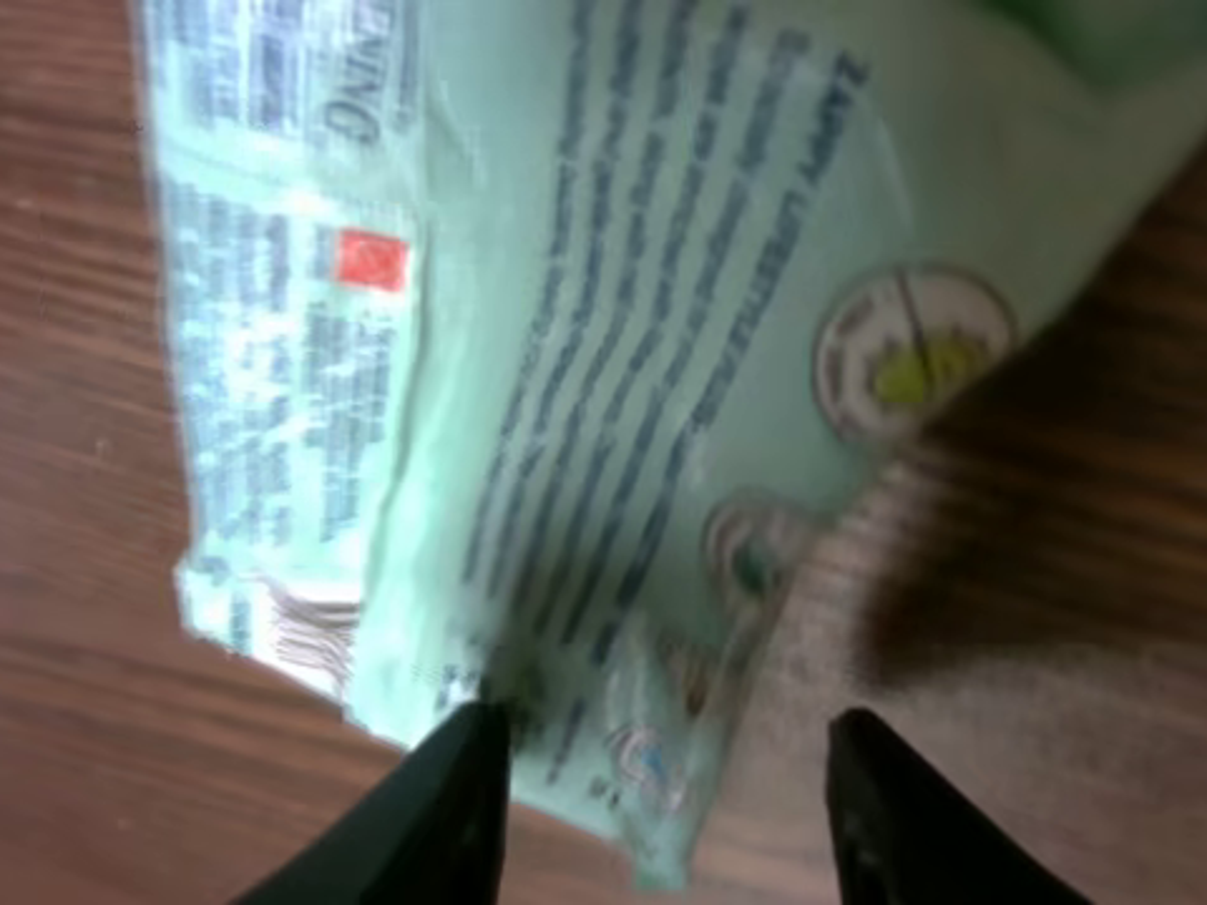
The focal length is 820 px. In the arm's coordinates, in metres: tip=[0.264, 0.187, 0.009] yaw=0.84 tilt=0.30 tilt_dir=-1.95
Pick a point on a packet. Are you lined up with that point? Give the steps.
Packet: pixel (629, 328)
Where the gripper would land: (698, 680)
Error right in the image: about -0.007 m
Error up in the image: about 0.047 m
Image right, in the arm's axes = (cos(yaw), sin(yaw)) = (cos(0.84), sin(0.84)) = (0.667, 0.745)
Image up, in the arm's axes = (-sin(yaw), cos(yaw)) = (-0.745, 0.667)
Move = error right * image right + error up * image up = -0.007 * (0.667, 0.745) + 0.047 * (-0.745, 0.667) = (-0.040, 0.026) m
New position = tip + move = (0.264, 0.187) + (-0.040, 0.026) = (0.224, 0.213) m
Distance to move = sqrt((-0.040)^2 + 0.026^2) = 0.048 m
Lined up (within 0.02 m)? 0.048 >= 0.02, so no
